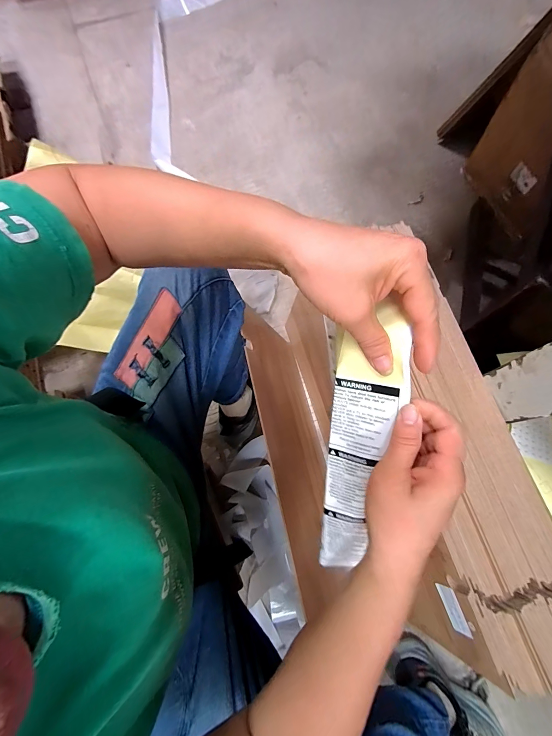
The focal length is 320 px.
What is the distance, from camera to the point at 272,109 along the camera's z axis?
120.9 centimetres

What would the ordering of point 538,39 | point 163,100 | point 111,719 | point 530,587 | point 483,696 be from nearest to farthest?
point 111,719, point 530,587, point 483,696, point 538,39, point 163,100

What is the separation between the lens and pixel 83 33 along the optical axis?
4.587 ft

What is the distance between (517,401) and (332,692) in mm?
389

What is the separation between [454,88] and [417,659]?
68.04 inches

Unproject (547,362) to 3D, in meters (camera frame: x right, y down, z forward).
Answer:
(0.312, -0.004, 0.337)

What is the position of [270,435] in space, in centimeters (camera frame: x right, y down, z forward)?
(-0.5, 12.4, 56.4)

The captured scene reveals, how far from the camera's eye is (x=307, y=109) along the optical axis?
1202 millimetres

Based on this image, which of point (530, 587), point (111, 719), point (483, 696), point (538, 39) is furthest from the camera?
point (538, 39)

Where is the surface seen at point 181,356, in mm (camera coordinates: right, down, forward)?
(-130, -14, 462)

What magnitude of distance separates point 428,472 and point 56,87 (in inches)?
73.18

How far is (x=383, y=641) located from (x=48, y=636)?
0.670 ft

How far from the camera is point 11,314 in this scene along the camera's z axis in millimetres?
202

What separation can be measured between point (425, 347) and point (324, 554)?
0.247 metres

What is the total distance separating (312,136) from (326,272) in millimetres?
1234

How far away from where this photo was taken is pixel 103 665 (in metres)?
0.184

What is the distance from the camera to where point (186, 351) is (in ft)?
1.521

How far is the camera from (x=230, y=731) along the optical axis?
0.243 m

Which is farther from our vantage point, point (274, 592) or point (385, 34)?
point (385, 34)

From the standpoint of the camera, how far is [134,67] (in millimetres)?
1336

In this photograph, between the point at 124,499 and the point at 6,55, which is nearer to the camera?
the point at 124,499

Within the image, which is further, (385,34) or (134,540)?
(385,34)

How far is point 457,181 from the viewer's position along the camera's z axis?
1.035 metres
